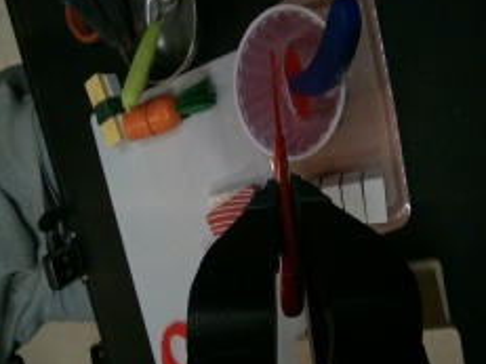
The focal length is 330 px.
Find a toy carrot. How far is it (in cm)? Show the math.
Pixel: (158, 114)
Endpoints: (124, 129), (213, 94)
Size in the image = √((213 - 124)² + (129 - 94)²) = 96 px
Physical size ≈ 12.9 cm
Distance from the camera = focal length · physical size / size in the image = 330 · 12.9 / 96 = 44.3 cm
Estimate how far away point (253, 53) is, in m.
0.322
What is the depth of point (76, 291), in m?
0.825
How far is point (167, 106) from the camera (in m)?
0.429
